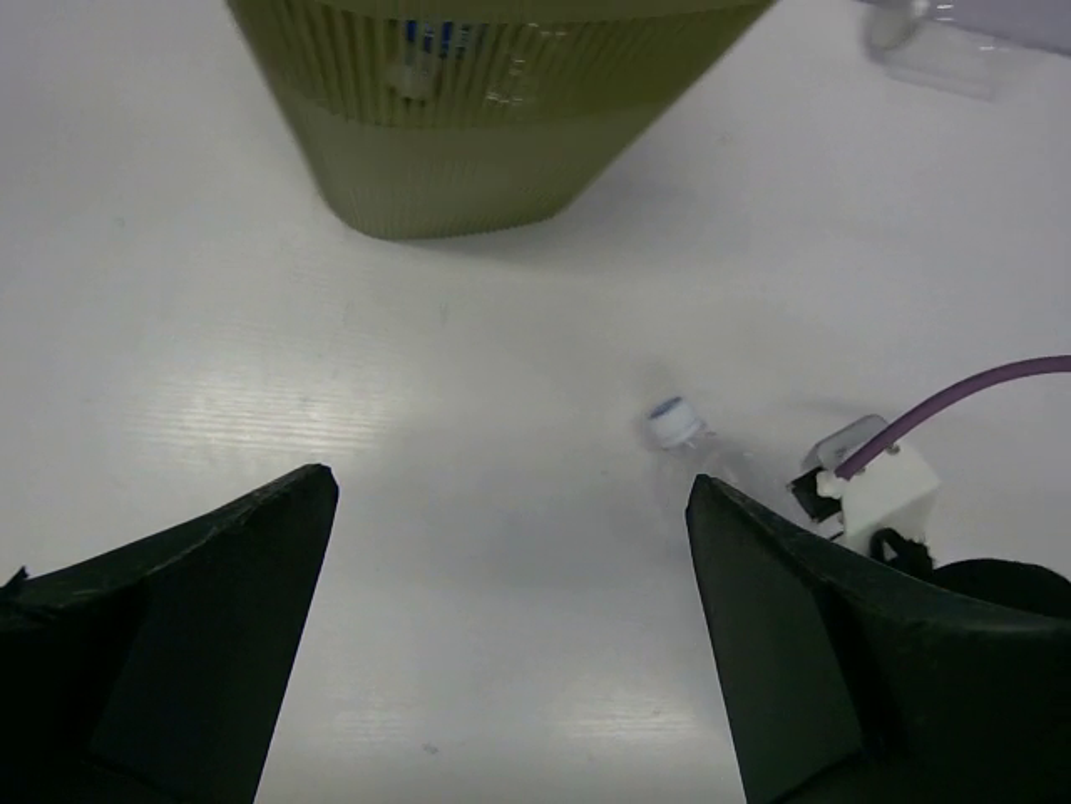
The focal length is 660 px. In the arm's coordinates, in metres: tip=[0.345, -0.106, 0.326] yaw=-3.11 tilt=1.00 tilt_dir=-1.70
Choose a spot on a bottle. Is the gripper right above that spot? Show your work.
Bottle: pixel (693, 451)
Spot straight below the gripper: (420, 475)
Gap right in the image ≈ 0.201 m
Gap up in the image ≈ 0.020 m
Image right, in the arm's axes = (cos(yaw), sin(yaw)) = (cos(-3.11), sin(-3.11)) = (-1.000, -0.032)
Image up, in the arm's axes = (-sin(yaw), cos(yaw)) = (0.032, -1.000)
Move = gap right * image right + gap up * image up = 0.201 * (-1.000, -0.032) + 0.020 * (0.032, -1.000) = (-0.200, -0.026) m
New position = tip + move = (0.345, -0.106) + (-0.200, -0.026) = (0.145, -0.132) m
Distance to move = sqrt((-0.200)^2 + (-0.026)^2) = 0.202 m
Lined up (within 0.02 m)? 0.202 >= 0.02, so no
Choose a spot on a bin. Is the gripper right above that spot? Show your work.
Bin: pixel (444, 118)
Spot straight below the gripper: (420, 475)
Gap right in the image ≈ -0.009 m, ignoring height (the point only appears right of the landing spot because of the viewpoint)
Gap up in the image ≈ 0.141 m
Image right, in the arm's axes = (cos(yaw), sin(yaw)) = (cos(-3.11), sin(-3.11)) = (-1.000, -0.032)
Image up, in the arm's axes = (-sin(yaw), cos(yaw)) = (0.032, -1.000)
Move = gap right * image right + gap up * image up = -0.009 * (-1.000, -0.032) + 0.141 * (0.032, -1.000) = (0.014, -0.141) m
New position = tip + move = (0.345, -0.106) + (0.014, -0.141) = (0.359, -0.247) m
Distance to move = sqrt(0.014^2 + (-0.141)^2) = 0.142 m
Lined up (within 0.02 m)? 0.142 >= 0.02, so no
